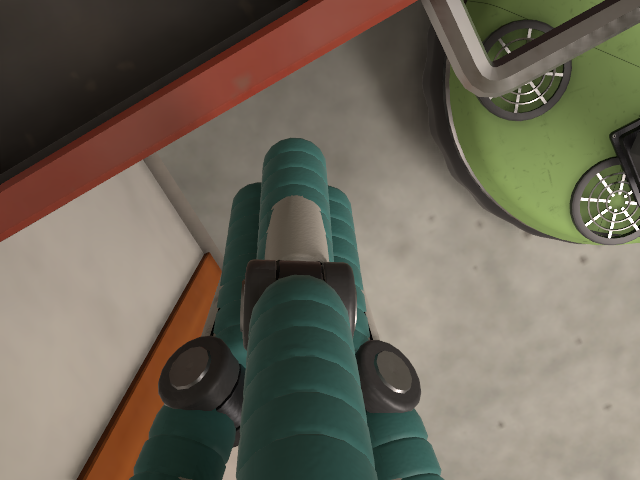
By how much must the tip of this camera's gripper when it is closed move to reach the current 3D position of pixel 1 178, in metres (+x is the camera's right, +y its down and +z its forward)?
(-0.091, -0.014, 0.051)

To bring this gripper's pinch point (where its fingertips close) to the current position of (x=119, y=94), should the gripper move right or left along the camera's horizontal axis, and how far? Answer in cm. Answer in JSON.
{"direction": "left", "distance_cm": 7.6}

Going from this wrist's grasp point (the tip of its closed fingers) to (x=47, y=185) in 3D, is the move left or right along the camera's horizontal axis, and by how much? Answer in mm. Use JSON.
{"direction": "left", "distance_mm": 73}

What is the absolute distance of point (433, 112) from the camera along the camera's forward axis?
983 mm

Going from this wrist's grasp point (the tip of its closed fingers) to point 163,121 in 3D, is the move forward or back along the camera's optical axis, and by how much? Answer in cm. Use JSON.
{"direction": "forward", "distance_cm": 3.7}

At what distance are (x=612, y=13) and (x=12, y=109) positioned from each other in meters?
0.23

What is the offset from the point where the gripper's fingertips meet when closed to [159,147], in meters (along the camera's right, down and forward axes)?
(-0.040, -0.022, 0.041)

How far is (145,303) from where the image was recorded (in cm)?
85.7

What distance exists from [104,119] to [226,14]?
0.08 meters

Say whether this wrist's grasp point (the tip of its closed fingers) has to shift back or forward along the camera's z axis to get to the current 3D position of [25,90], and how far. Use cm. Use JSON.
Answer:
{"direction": "forward", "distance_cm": 11.2}

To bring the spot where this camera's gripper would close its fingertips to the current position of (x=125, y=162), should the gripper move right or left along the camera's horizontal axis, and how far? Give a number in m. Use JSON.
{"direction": "left", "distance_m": 0.050}

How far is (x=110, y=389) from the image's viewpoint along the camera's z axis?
681 mm

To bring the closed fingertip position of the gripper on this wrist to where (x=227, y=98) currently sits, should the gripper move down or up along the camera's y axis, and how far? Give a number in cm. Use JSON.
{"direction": "up", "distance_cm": 3.4}

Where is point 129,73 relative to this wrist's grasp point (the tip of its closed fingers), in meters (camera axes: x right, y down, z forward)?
(-0.071, -0.062, 0.110)

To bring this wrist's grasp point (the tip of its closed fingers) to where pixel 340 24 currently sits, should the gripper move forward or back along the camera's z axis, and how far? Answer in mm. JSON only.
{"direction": "forward", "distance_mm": 29}

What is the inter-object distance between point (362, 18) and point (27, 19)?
149 mm

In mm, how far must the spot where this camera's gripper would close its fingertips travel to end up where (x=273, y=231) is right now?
28

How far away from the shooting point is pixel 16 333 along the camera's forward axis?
0.58 metres

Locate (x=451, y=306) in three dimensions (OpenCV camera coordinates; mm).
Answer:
(266, 134, 1211)

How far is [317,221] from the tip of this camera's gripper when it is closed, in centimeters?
2.5
